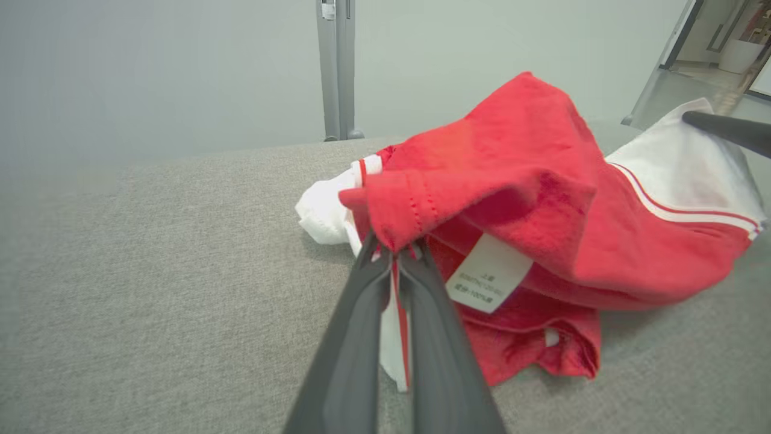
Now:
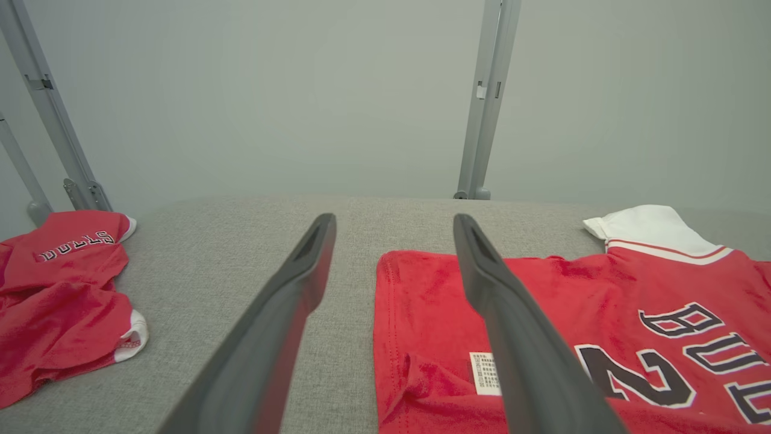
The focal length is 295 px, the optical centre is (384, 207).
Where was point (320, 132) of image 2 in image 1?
[121, 78]
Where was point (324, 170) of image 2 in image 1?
[144, 131]
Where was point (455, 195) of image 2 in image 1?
[325, 142]
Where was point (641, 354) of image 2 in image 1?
hidden
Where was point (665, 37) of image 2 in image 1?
out of view
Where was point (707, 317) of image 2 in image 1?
hidden
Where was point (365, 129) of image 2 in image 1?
[187, 69]
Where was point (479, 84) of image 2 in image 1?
[324, 2]
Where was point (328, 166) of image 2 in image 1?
[148, 125]
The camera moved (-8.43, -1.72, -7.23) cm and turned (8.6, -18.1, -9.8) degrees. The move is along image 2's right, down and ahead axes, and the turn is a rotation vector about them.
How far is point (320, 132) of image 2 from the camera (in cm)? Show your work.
Match in image 1: (121, 78)
Lens distortion: too large to triangulate
Depth ≈ 68.9 cm
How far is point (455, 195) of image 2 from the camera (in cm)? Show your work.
Match in image 1: (325, 142)
Lens distortion: small
Corrected for the turn = (325, 142) rotated by (-8.6, 18.1, 9.8) degrees = (427, 187)
Shift in x = 427 - 455 = -28 px
Pixels from centre = 427 - 384 = 43 px
Depth = (focal length * move right - pixels from centre * move ahead) / shift = (295 * (-8.43) - 43 * (-7.23)) / (-28) = (-2486.85 - (-310.89)) / (-28) = -2175.96 / (-28) = 77.7 cm
